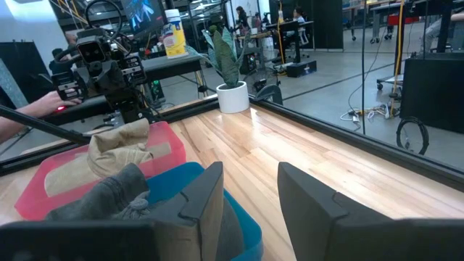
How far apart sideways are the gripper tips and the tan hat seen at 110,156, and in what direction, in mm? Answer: left 209
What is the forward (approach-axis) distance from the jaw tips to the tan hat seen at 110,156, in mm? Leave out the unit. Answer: 253
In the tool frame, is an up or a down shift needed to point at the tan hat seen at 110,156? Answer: down
